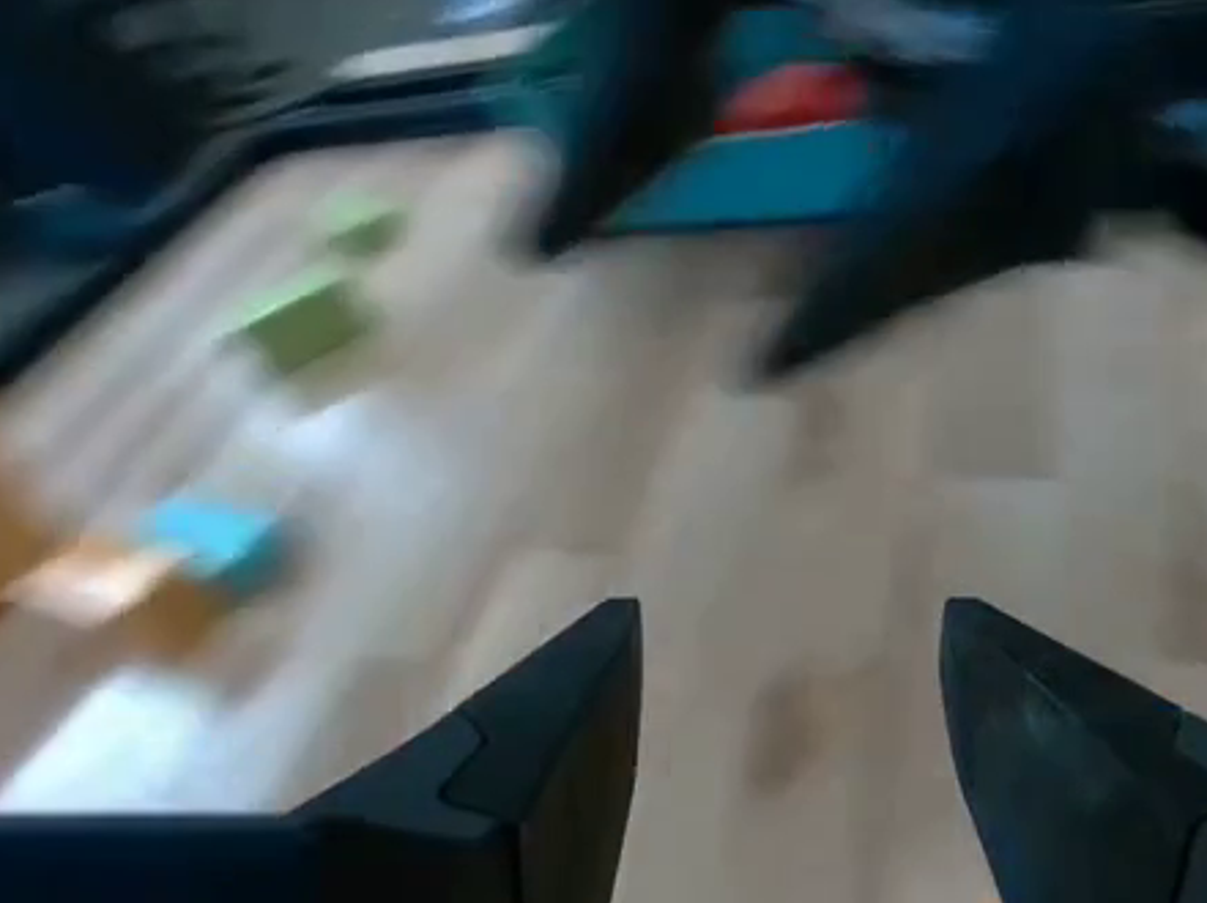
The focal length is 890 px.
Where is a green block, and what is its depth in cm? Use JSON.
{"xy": [305, 318], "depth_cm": 42.7}
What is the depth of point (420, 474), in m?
0.358
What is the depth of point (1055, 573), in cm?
26.0
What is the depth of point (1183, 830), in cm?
6.1
